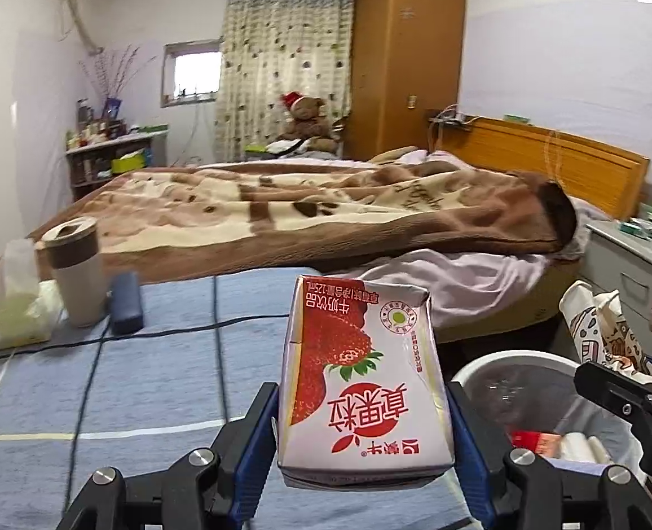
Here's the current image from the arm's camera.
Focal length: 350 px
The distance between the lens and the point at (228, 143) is 2534 mm.
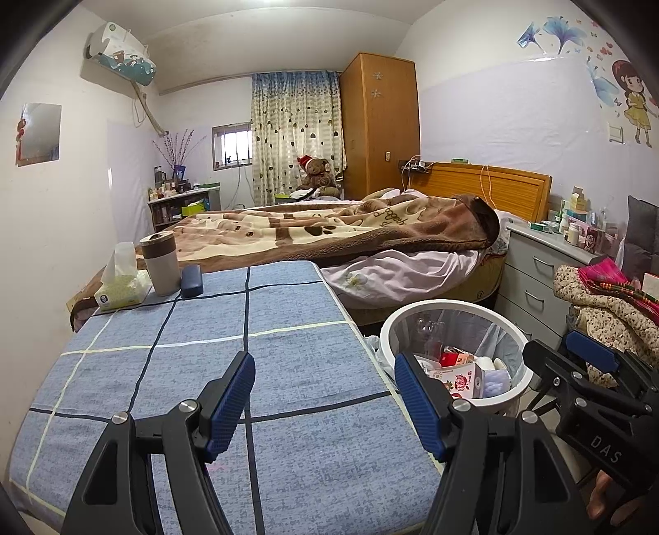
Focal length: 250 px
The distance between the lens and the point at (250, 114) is 2245 mm.
